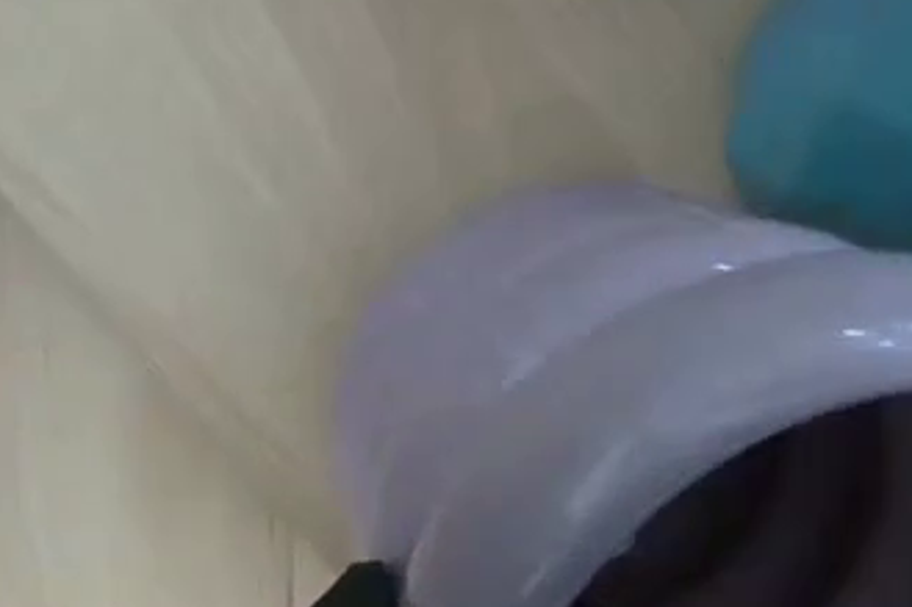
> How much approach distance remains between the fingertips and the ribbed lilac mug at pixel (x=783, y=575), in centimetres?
2.5 cm
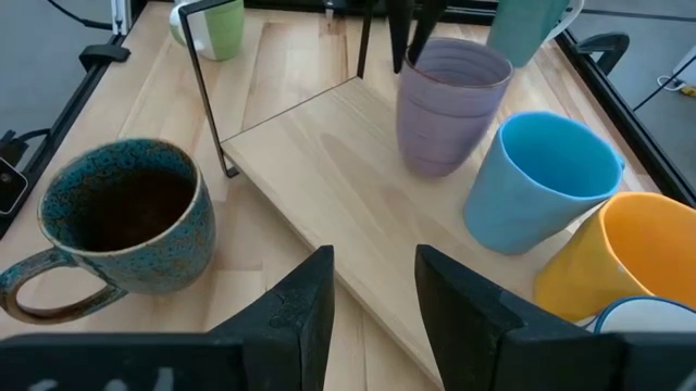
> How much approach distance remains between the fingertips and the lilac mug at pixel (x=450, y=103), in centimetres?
18.1 cm
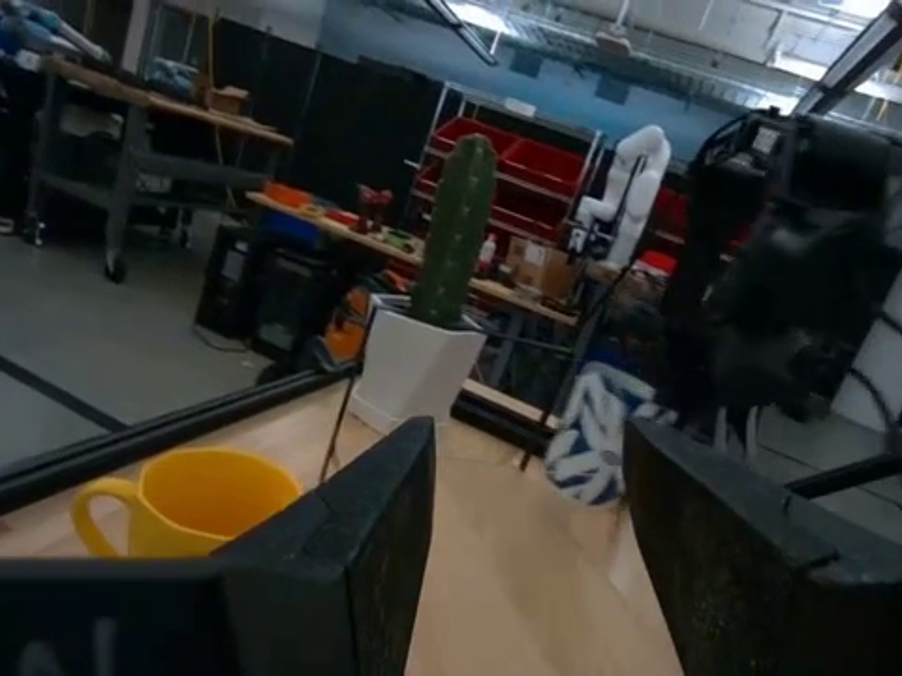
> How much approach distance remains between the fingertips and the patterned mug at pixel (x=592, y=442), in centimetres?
36.6 cm
